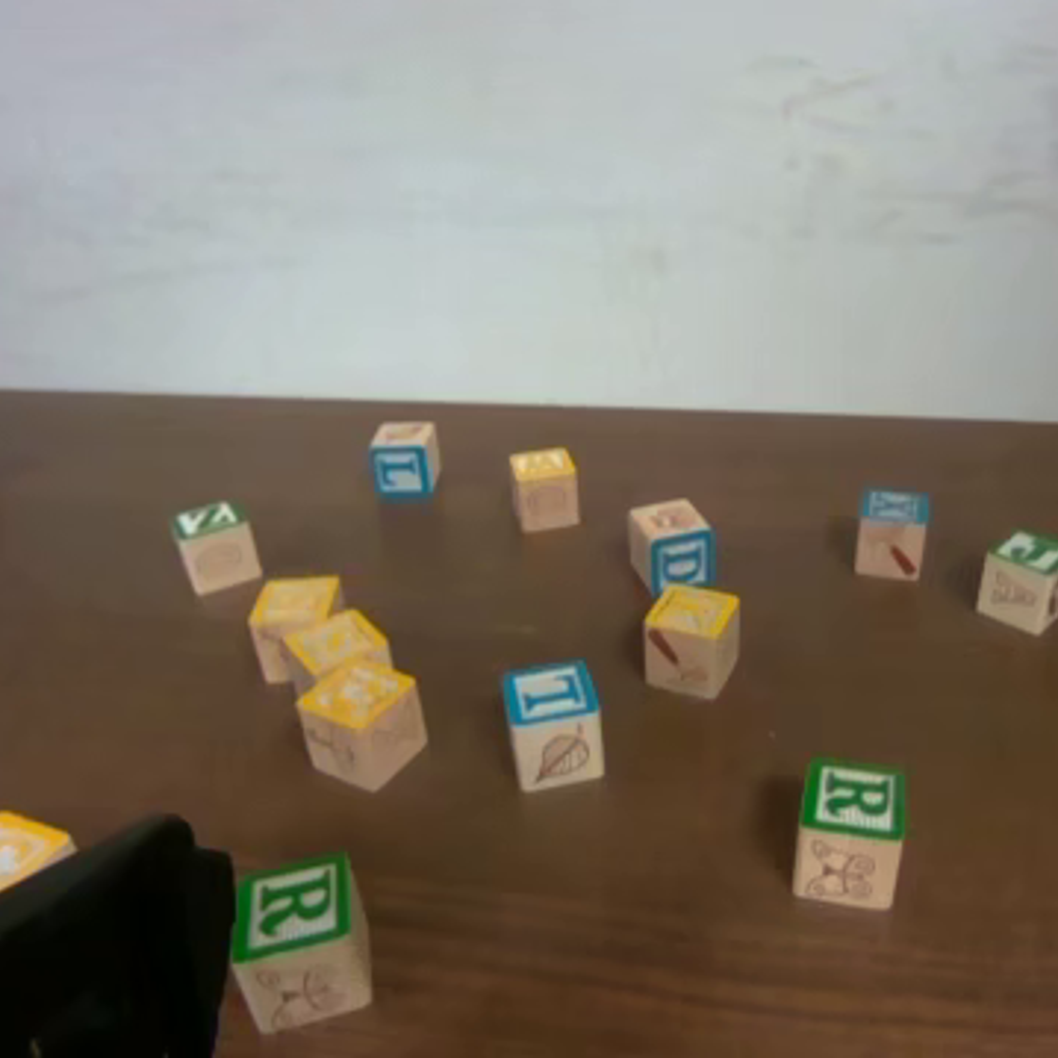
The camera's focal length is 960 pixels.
Query: How wide is the small cube at x=552, y=705 from the gripper's point of view? Answer in a sentence.
Result: I'd say 3.0 cm.
Query: What's the grasp width for the block at x=847, y=864? Tell me briefly.
Result: Approximately 3.0 cm.
Query: How much is the distance from the block at x=847, y=864 to the small cube at x=552, y=705? Tell me briefly.
Result: ~11.0 cm
